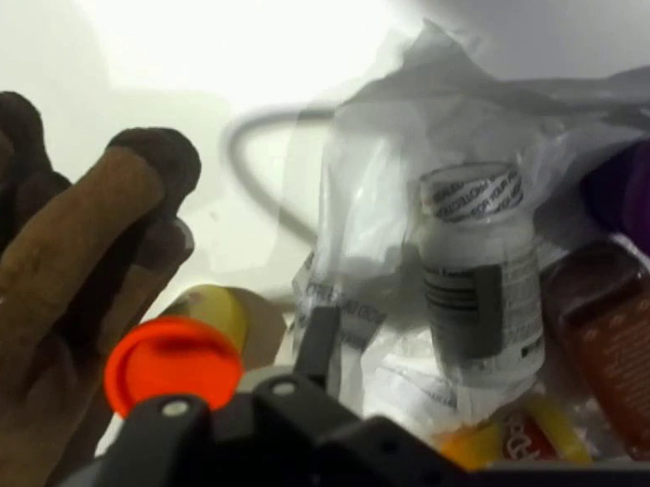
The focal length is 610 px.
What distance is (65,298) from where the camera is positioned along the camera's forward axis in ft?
0.724

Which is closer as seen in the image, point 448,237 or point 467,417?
point 448,237

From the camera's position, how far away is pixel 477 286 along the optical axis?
22.3 centimetres

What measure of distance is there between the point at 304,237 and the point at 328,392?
0.492 feet

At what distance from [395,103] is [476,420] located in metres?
0.157

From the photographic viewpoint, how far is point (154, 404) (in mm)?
110

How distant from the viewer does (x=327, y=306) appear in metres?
0.153

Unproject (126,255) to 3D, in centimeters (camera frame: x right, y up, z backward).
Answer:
(-7.8, -0.5, -25.3)

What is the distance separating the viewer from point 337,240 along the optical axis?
235 millimetres

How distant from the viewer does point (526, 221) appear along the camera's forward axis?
0.226 metres

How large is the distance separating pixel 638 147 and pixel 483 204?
6.4cm

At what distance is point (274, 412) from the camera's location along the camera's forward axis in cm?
11.0

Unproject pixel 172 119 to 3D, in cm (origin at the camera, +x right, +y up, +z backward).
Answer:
(-6.3, 5.2, -26.2)

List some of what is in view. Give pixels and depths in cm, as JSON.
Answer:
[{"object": "brown bottle", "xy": [623, 357], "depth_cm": 23.3}, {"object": "white bottle", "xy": [484, 300], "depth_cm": 22.4}]

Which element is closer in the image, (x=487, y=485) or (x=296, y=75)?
(x=487, y=485)

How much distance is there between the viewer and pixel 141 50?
0.253m

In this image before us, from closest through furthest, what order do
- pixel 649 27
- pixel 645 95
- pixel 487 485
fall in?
pixel 487 485, pixel 645 95, pixel 649 27

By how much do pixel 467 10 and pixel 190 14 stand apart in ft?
0.359
